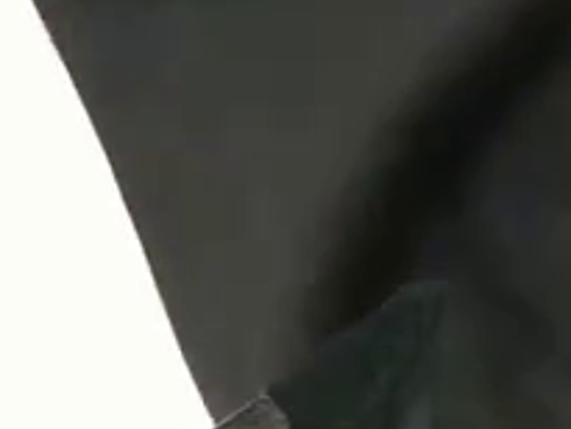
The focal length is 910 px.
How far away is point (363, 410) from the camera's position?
0.241ft

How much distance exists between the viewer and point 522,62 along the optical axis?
0.133 meters

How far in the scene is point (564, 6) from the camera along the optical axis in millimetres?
128

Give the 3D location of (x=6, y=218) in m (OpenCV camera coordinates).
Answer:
(-0.058, 0.000, 0.213)

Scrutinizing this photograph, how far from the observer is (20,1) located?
208mm

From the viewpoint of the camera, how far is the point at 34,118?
0.207m

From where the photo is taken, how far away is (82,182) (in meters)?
0.200

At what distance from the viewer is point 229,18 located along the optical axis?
0.169 metres

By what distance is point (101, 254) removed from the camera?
19.8 cm

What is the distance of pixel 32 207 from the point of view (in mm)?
209
